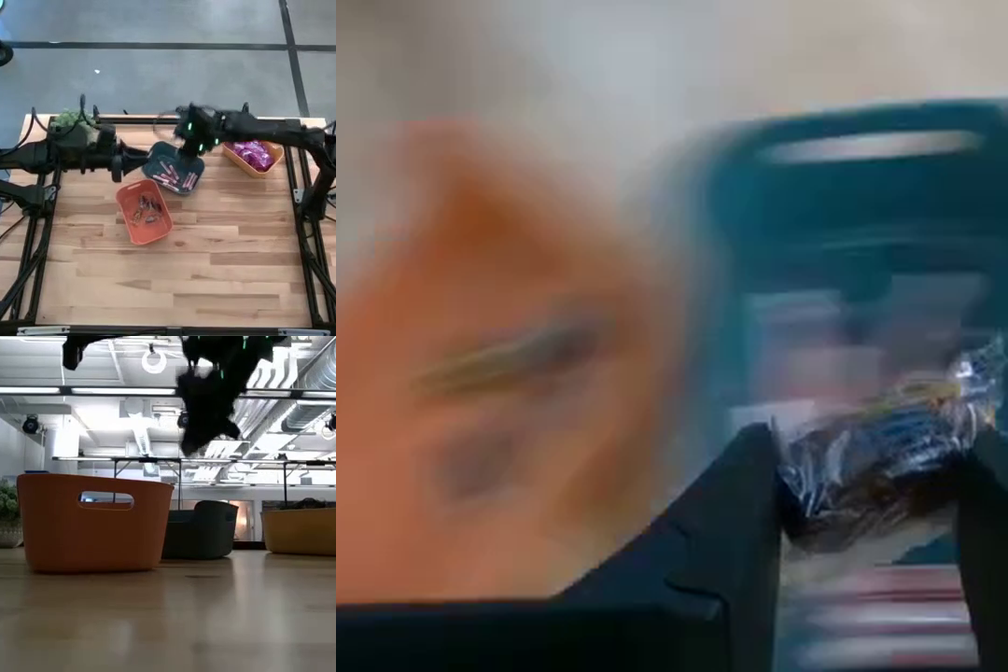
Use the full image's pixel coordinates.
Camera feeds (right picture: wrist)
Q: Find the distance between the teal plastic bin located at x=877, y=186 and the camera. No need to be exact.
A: Depth: 29 cm.
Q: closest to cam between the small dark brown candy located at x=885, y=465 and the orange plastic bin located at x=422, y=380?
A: The closer one is the small dark brown candy.
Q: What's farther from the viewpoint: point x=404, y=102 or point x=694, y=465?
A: Probably point x=404, y=102.
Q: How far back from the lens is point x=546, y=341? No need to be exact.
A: That's 33 cm.
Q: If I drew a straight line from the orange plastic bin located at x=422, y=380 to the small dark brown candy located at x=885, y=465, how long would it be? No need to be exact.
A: roughly 29 cm
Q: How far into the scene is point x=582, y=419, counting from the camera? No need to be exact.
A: Depth: 31 cm.
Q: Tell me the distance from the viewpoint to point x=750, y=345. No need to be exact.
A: Point x=750, y=345 sits about 29 cm away.
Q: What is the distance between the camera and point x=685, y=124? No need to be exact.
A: Depth: 33 cm.
